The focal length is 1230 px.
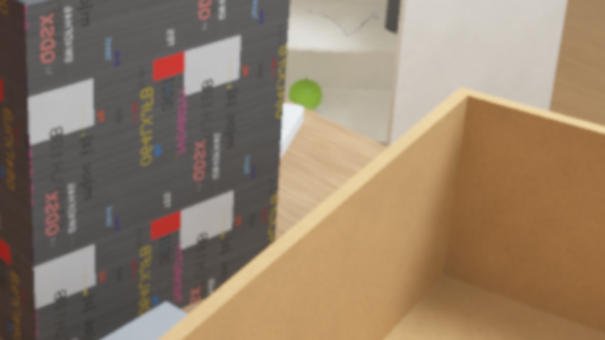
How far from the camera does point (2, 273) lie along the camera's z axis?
0.63m

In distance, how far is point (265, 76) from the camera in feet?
2.18

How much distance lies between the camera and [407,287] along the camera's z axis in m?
0.69

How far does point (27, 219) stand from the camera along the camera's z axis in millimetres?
593

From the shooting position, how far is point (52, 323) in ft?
2.06

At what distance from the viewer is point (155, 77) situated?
60.9 centimetres

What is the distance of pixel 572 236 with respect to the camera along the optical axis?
0.69 meters

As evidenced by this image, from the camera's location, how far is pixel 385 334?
0.68m

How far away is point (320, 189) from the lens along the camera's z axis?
0.82 m
